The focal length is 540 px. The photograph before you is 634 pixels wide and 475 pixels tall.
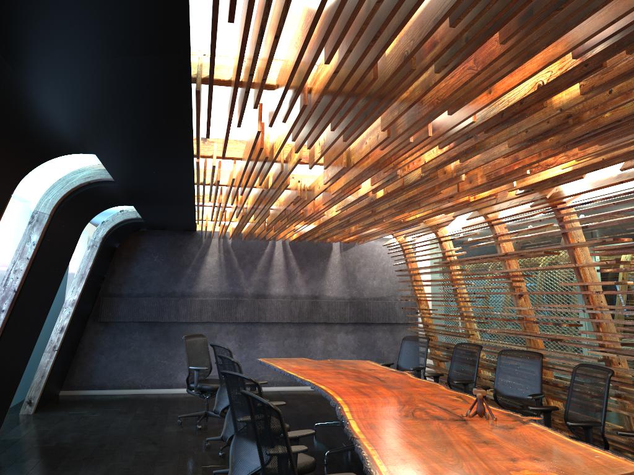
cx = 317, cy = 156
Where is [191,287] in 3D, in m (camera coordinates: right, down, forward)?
(-2.50, 2.62, 10.83)

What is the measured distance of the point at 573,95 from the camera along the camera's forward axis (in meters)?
3.16

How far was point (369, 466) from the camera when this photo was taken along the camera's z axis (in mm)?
3305

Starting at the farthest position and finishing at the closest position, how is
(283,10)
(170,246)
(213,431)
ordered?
(170,246) > (213,431) > (283,10)

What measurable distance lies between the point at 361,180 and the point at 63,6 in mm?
3463

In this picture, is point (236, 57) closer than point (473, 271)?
Yes

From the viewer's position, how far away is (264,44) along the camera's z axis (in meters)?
2.85

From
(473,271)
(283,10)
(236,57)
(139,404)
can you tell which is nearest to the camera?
(283,10)

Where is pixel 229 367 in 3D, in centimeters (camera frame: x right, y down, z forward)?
(-88, 212, 544)

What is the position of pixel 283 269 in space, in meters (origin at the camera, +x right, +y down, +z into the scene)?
(-0.69, 2.36, 11.28)

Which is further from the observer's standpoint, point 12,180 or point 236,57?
point 12,180

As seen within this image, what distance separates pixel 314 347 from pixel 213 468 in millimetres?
5323

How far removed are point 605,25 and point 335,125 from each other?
1.76 m

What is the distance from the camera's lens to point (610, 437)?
5435mm

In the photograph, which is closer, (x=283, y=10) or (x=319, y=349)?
(x=283, y=10)

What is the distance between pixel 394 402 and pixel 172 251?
672 centimetres

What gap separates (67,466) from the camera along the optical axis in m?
5.86

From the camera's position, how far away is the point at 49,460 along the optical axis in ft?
19.8

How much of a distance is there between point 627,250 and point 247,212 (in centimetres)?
458

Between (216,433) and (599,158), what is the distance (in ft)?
19.5

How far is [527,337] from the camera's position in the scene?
6.53 metres

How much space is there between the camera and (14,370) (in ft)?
21.5

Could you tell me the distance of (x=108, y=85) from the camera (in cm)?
331
